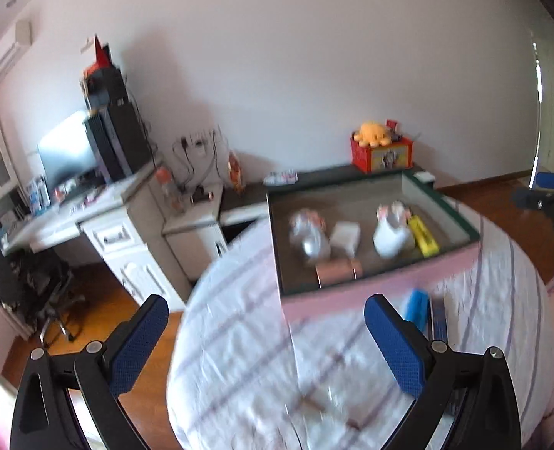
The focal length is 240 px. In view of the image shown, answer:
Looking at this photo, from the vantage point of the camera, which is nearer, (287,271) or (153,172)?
(287,271)

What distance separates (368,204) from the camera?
0.435 meters

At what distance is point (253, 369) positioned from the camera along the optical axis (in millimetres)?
221

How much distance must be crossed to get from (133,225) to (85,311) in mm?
1118

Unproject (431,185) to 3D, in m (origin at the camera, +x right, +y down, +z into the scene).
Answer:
(0.878, -0.224, 1.123)

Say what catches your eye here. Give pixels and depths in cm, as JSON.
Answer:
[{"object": "pink box", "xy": [346, 296], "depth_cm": 24.7}, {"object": "striped tablecloth", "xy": [255, 367], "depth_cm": 22.3}]

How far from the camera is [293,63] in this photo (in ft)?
3.493

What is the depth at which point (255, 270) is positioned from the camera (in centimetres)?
35.2

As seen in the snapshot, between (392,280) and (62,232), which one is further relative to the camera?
(62,232)

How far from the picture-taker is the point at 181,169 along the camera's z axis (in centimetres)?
129.3

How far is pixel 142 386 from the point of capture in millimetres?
818

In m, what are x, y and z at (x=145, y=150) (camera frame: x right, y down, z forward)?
(-0.707, -0.407, 1.098)

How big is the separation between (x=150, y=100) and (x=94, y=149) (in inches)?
17.24

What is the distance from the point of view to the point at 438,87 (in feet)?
3.771

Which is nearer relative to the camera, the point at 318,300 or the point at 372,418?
the point at 372,418

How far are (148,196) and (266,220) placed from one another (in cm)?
82.0

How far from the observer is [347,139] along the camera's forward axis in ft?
4.368

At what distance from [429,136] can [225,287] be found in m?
1.712
